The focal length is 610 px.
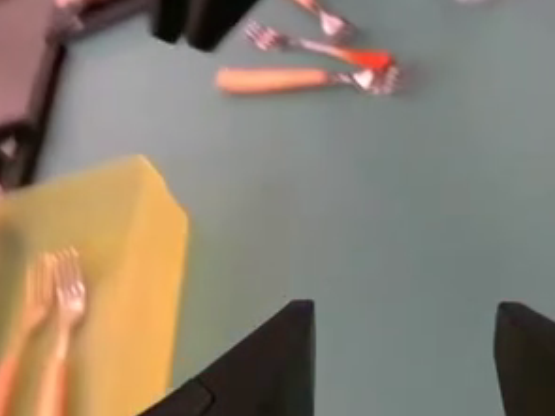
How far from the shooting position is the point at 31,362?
0.489 meters

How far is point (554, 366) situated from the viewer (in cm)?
7.7

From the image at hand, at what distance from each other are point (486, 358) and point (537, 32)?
0.836 feet

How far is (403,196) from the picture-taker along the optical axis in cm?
41.3

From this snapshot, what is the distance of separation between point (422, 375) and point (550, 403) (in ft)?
0.898

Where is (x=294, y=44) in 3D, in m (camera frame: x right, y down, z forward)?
(0.017, -0.149, 0.560)

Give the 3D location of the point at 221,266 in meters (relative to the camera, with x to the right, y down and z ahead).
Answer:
(-0.039, 0.043, 0.454)

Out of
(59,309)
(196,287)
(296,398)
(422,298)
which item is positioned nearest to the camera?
(296,398)

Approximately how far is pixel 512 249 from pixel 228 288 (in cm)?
19.8

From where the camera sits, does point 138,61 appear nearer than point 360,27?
No

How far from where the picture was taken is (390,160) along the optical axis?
1.433 feet

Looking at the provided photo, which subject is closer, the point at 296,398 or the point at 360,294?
the point at 296,398

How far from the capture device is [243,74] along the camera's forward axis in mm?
553

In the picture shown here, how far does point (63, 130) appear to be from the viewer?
2.129ft

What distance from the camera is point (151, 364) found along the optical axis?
39.8 cm

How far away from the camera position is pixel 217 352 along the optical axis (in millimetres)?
413

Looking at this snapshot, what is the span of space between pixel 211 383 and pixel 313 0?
54.7 centimetres

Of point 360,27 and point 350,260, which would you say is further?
point 360,27

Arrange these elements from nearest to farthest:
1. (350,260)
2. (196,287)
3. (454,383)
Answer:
1. (454,383)
2. (350,260)
3. (196,287)

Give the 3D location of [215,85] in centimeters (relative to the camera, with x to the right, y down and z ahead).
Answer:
(-5.5, -11.3, 57.9)

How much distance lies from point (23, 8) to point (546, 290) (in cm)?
323.8

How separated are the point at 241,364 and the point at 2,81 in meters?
2.986

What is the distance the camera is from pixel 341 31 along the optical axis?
0.537 m
